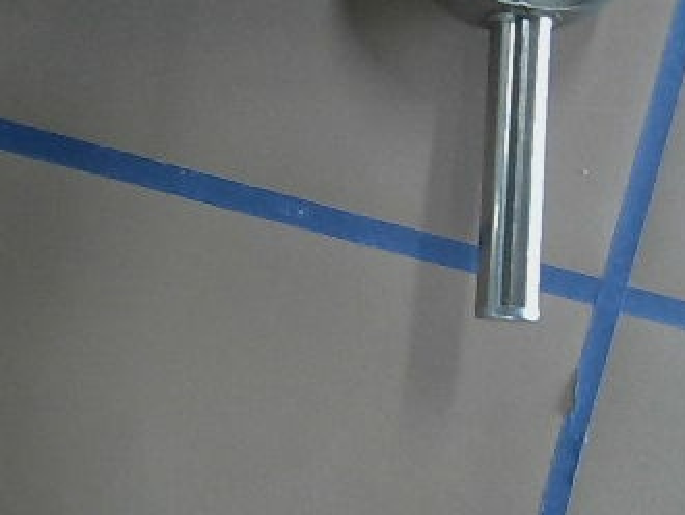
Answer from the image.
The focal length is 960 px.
[INFO] the surface at (285, 214) camera range: 33 centimetres
[INFO] the surface at (50, 455) depth estimate: 32 centimetres
[INFO] range the surface at (150, 90) to the surface at (318, 468): 14 centimetres
[INFO] real distance the surface at (285, 214) to the surface at (457, 23): 9 centimetres
[INFO] the surface at (150, 90) distance from lens: 32 centimetres
[INFO] the surface at (260, 316) observed depth: 33 centimetres
